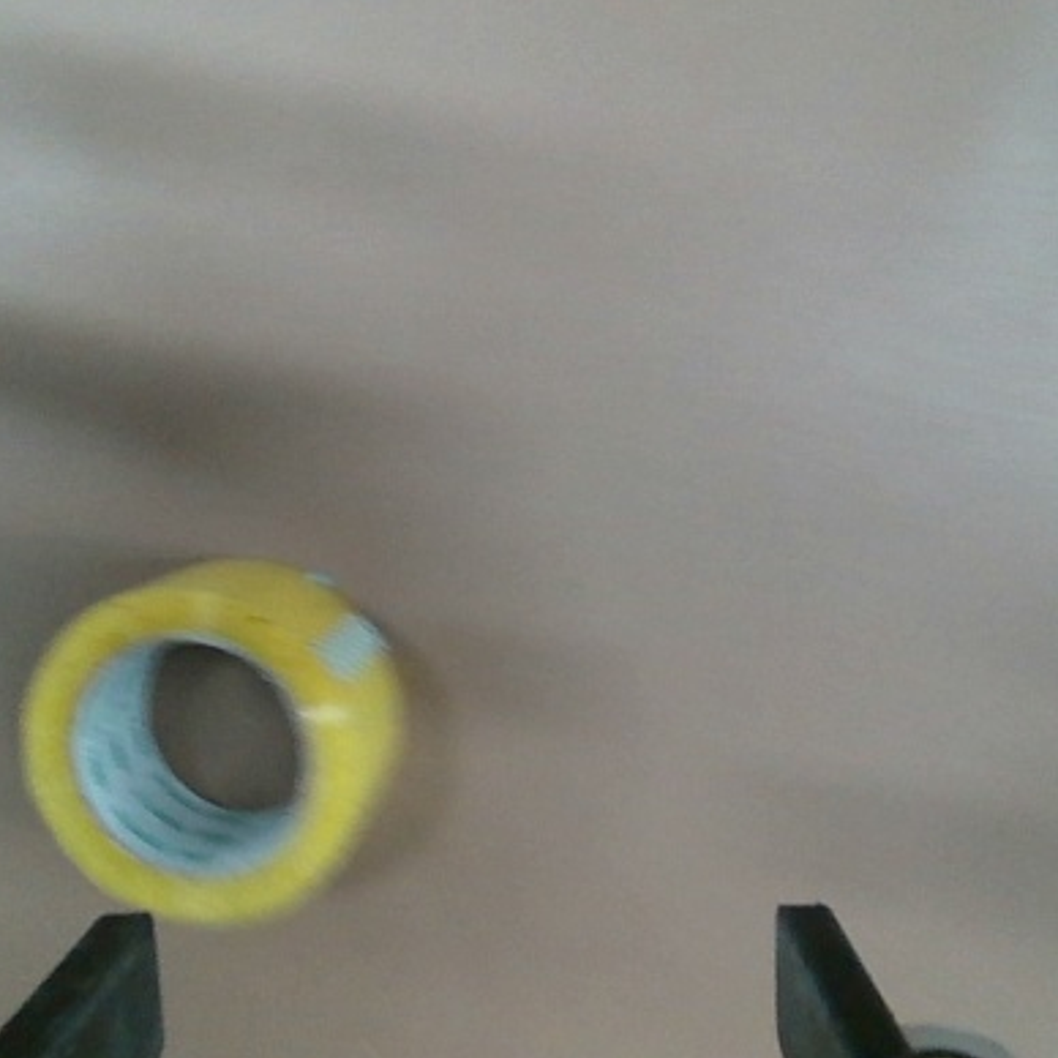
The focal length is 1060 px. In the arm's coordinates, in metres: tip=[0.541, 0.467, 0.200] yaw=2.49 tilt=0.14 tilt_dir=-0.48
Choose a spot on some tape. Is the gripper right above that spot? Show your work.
Tape: at (214, 737)
Going straight down, the gripper lands at: (580, 640)
Offset right in the picture ≈ -0.129 m
Offset up in the picture ≈ -0.037 m
Picture right, in the arm's axes = (cos(yaw), sin(yaw)) = (cos(2.49), sin(2.49)) = (-0.795, 0.606)
Picture up, in the arm's axes = (-sin(yaw), cos(yaw)) = (-0.606, -0.795)
Move = offset right · picture right + offset up · picture up = -0.129 · (-0.795, 0.606) + (-0.037) · (-0.606, -0.795) = (0.125, -0.049) m
Goal = tip + move = (0.541, 0.467) + (0.125, -0.049) = (0.666, 0.418) m
Length of the move = √(0.125² + (-0.049)²) = 0.134 m
Lined up (within 0.02 m)? 0.134 ≥ 0.02, so no
